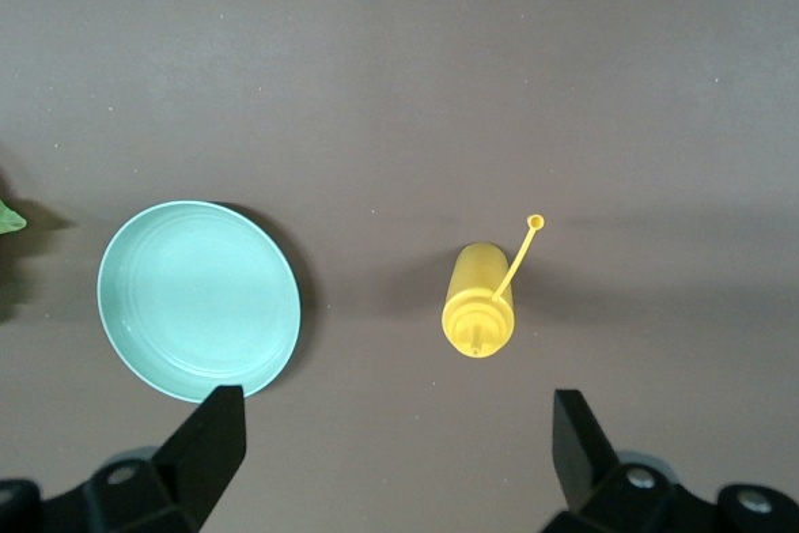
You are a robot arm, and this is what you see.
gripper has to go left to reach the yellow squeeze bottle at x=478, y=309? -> No.
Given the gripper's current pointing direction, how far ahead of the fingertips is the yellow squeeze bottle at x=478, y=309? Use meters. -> ~0.172 metres.
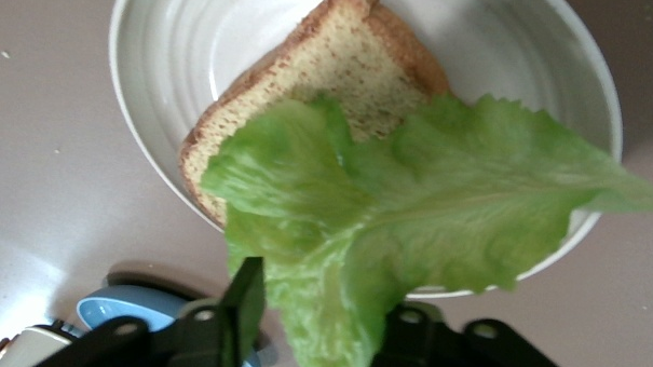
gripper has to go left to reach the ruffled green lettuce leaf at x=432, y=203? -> No.
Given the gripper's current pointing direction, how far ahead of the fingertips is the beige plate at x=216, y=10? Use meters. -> ~0.010 metres.
